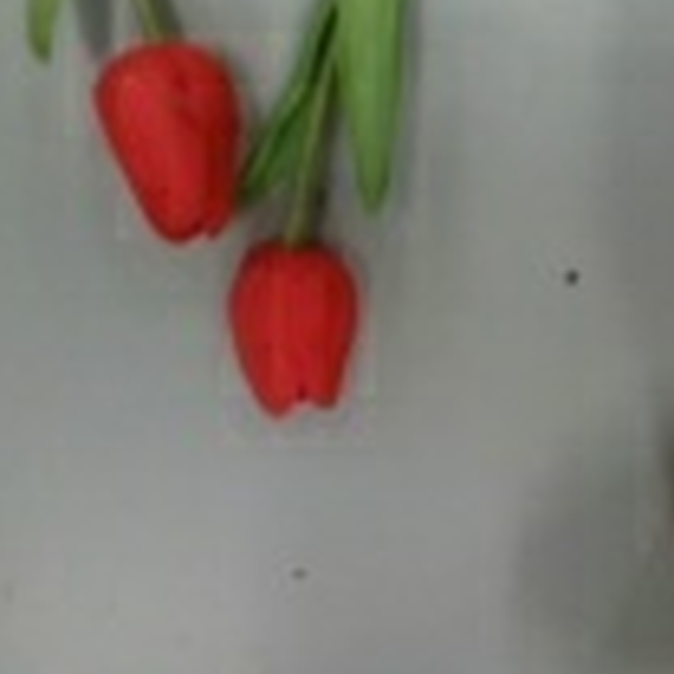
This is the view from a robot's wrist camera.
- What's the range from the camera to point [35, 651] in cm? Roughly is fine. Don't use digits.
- Thirty-two centimetres
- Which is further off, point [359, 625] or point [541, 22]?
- Point [359, 625]
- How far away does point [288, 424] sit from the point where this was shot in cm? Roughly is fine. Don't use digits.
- Twenty-nine centimetres
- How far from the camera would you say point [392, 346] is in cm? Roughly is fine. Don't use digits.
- Twenty-eight centimetres
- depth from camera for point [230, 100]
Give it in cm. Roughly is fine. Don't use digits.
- Twenty-three centimetres
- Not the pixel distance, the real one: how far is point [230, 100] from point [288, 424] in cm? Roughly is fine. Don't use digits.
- Ten centimetres
